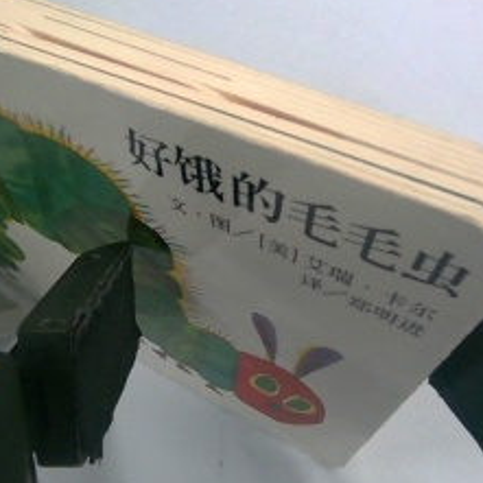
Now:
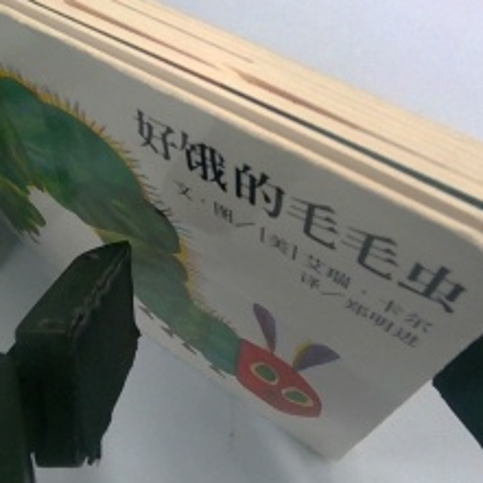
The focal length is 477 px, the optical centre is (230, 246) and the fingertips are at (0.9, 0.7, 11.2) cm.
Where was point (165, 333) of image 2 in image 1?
[157, 355]
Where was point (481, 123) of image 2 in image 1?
out of view
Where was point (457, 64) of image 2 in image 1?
[462, 65]
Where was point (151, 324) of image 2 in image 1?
[143, 348]
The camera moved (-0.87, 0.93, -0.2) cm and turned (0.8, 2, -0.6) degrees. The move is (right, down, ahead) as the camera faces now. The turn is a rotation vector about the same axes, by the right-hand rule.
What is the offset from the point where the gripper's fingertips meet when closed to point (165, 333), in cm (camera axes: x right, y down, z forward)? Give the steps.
Match in image 1: (157, 355)
Lens distortion: small
With the camera's turn undone = (157, 355) rotated by (-0.8, -2, 0.6) degrees = (138, 362)
Shift in y = 362 - 333 = 29 px
Pixels from centre = 362 - 246 = 116 px
Depth = (focal length * move down - pixels from centre * move ahead) / shift = (477 * 0.93 - 116 * (-0.2)) / 29 = (443.61 - (-23.2)) / 29 = 466.81 / 29 = 16.1 cm
Right of the camera = (x - centre x) * depth / focal length = (165 - 230) * 16.1 / 477 = -2.2 cm
Down from the camera = (y - centre y) * depth / focal length = (333 - 246) * 16.1 / 477 = 2.9 cm
From the fingertips = (right, down, depth) - fingertips = (-2.2, 2.9, 16.1) - (0.9, 0.7, 11.2) = (-3.1, 2.2, 4.9) cm
Between the fingers? no
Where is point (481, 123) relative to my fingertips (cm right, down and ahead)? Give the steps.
Match in image 1: out of view, so can't triangulate
Estimated depth: about 24.2 cm
Right of the camera: about 12.9 cm
Down from the camera: about -6.3 cm
From the fingertips = (right, down, depth) - fingertips = (12.9, -6.3, 24.2) - (0.9, 0.7, 11.2) = (12.0, -7.0, 13.0) cm
Between the fingers? no
